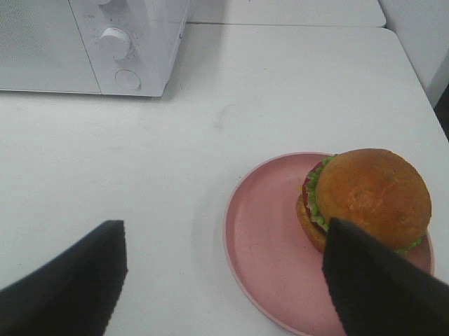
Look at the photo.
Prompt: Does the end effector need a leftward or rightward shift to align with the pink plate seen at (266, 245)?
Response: That's right.

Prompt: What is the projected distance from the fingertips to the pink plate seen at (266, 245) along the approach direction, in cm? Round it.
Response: That'd be 22 centimeters.

